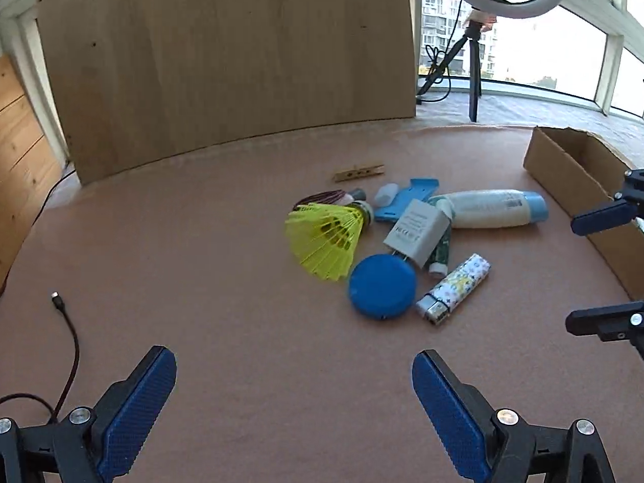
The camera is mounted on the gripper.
### How wide must the gripper open to fit around the shuttlecock located at column 322, row 233 in mm? Roughly is fine.
Maybe 59 millimeters.

